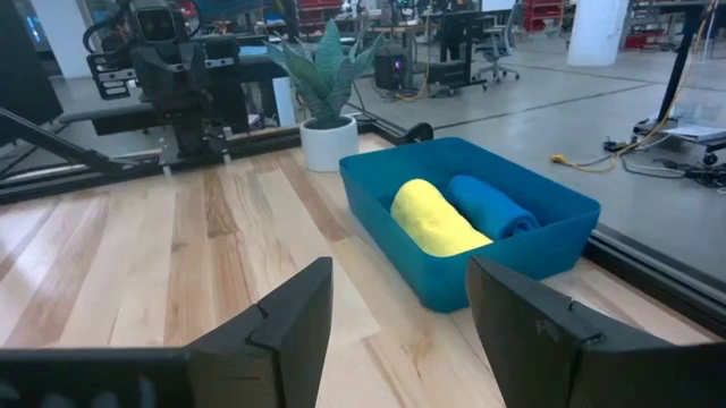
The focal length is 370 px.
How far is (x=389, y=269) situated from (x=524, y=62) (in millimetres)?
6580

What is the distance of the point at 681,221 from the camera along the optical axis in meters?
2.028

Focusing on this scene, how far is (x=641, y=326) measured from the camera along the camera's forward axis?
292mm

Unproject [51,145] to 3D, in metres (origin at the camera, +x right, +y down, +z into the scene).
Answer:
(-0.513, -0.099, 0.602)

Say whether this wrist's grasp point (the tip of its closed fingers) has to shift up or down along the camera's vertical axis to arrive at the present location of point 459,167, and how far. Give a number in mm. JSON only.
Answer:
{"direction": "up", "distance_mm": 74}

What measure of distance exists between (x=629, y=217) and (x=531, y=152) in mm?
1054

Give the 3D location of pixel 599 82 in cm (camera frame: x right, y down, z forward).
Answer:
(321.4, -167.2, 493.9)

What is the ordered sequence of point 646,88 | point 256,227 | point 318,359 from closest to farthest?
point 318,359, point 256,227, point 646,88

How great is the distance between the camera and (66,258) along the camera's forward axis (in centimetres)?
43.9

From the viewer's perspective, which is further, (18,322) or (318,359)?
(18,322)

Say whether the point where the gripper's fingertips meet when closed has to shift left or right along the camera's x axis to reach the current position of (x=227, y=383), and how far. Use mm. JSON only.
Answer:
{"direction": "left", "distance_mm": 26}

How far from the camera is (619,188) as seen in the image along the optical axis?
2408 millimetres

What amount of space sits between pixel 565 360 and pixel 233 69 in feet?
1.917

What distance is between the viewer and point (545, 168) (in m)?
2.754

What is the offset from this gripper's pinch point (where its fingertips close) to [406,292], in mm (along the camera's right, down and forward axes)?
(31, 64, 237)

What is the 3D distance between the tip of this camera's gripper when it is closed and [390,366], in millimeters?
194

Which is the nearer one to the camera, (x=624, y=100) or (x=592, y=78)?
(x=624, y=100)

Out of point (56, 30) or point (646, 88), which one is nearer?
point (56, 30)

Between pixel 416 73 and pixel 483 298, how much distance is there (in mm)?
5215

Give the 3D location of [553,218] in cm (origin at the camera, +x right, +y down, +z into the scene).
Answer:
(20.0, 1.3, 38.5)

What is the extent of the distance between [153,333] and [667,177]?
3167 mm

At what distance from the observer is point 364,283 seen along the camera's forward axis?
36.2 cm

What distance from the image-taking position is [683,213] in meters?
2.094

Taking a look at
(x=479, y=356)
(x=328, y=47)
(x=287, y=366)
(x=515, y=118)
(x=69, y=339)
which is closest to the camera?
(x=287, y=366)

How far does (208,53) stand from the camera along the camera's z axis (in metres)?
0.528

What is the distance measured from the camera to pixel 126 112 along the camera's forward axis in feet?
2.873

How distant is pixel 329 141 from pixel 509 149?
2.872 meters
